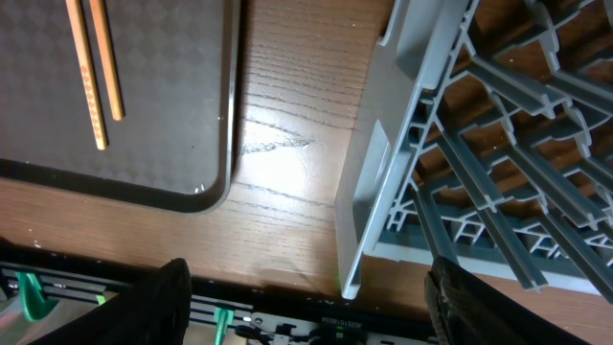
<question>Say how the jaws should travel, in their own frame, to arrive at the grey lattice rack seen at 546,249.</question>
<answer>8.2 inches right, 4.0 inches down, 5.6 inches forward</answer>
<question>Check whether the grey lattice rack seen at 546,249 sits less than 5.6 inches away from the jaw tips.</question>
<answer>No</answer>
